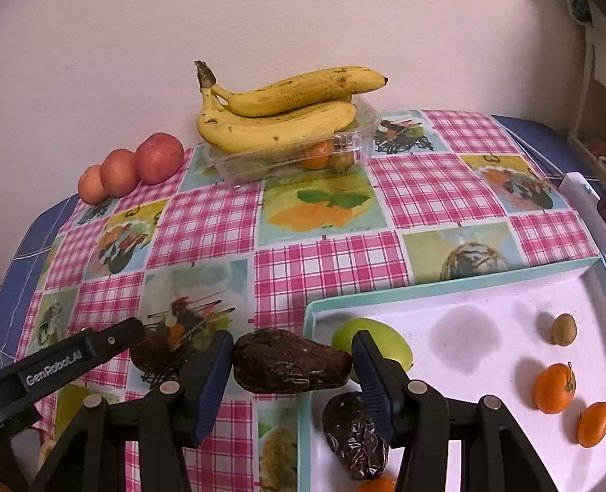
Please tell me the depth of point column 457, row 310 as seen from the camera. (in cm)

17.1 cm.

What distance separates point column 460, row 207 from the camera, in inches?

8.7 in.

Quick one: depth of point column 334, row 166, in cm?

27.8 cm.

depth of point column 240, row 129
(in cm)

24.4 cm.

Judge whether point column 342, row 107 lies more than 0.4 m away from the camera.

No.

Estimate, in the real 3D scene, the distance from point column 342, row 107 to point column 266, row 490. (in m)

0.342 m.

